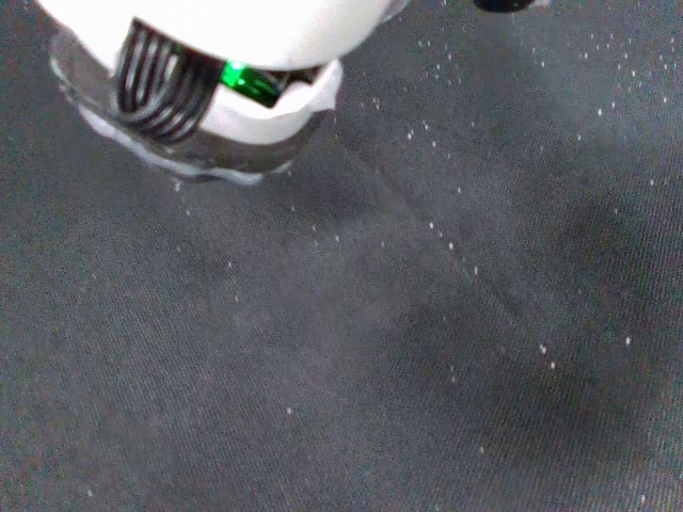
How far is the spot at pixel (x=250, y=468) from me, looking through this camera? 4.8 inches
How far is the spot at pixel (x=105, y=271) from me, looking through this camera? 6.2 inches
How far is the spot at pixel (x=217, y=346) from me, looking through this camera? 5.6 inches
How far is the spot at pixel (x=235, y=373) from me, looking through this camera? 5.4 inches
